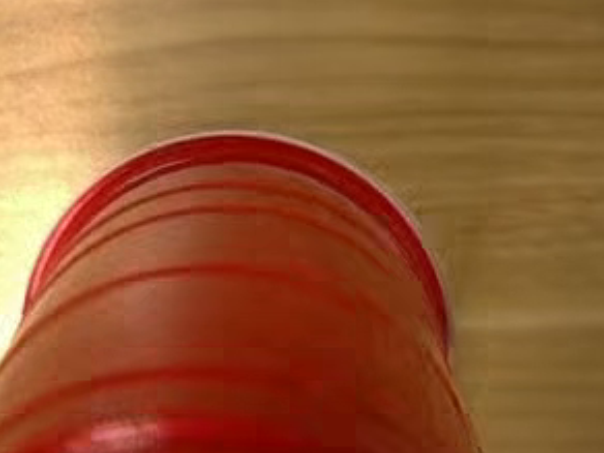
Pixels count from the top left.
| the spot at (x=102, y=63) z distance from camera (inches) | 6.5 |
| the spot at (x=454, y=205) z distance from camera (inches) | 6.8 |
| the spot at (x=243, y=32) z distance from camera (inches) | 6.5 |
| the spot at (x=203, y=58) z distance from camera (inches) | 6.5 |
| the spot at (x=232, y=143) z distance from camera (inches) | 6.6 |
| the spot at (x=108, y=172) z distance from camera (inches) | 6.6 |
